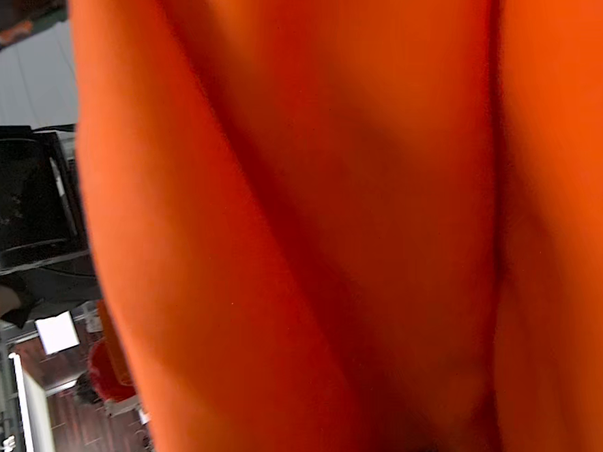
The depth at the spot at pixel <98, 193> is 2.1 in.
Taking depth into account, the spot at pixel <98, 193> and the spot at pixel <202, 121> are 0.6 in apart.
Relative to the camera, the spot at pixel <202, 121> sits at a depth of 2.1 in.
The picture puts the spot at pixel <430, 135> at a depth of 2.2 in.
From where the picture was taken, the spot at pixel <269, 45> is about 2.1 in away.
